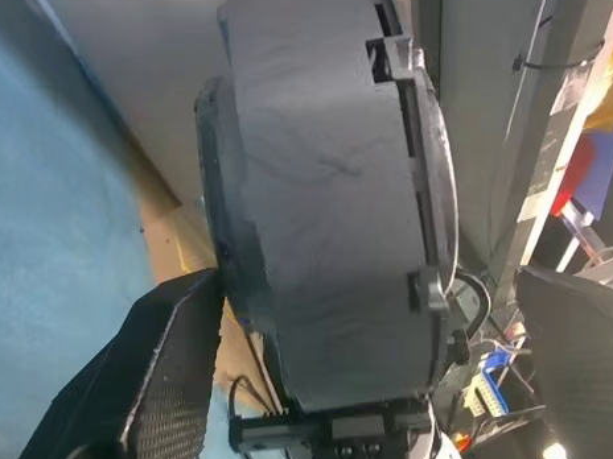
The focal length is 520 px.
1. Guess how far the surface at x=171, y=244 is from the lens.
From the lens, the surface at x=171, y=244 is about 0.792 meters away.
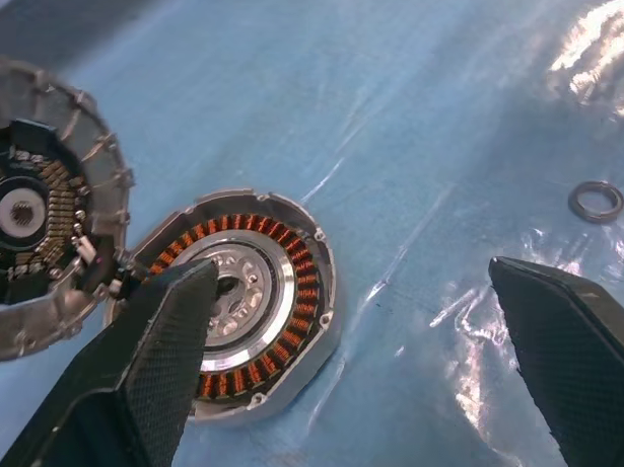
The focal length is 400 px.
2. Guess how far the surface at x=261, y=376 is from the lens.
From the lens, the surface at x=261, y=376 is about 0.138 meters away.
